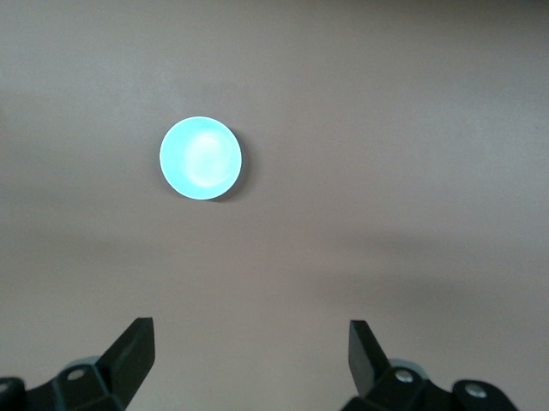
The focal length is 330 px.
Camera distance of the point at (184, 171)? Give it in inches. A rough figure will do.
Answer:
20 in.
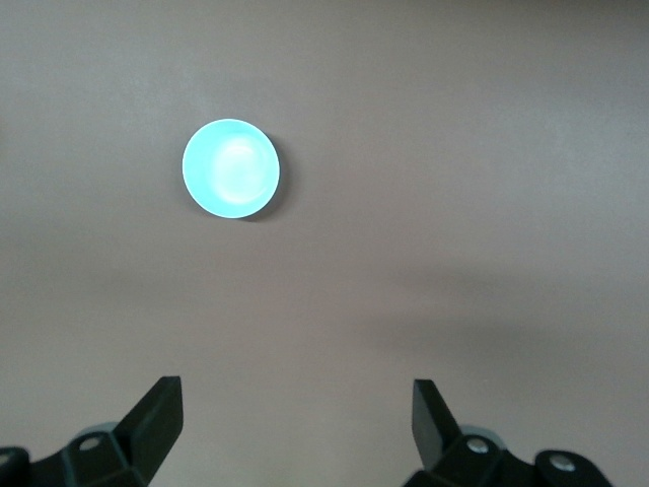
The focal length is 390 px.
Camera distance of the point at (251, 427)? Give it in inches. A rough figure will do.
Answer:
23 in.
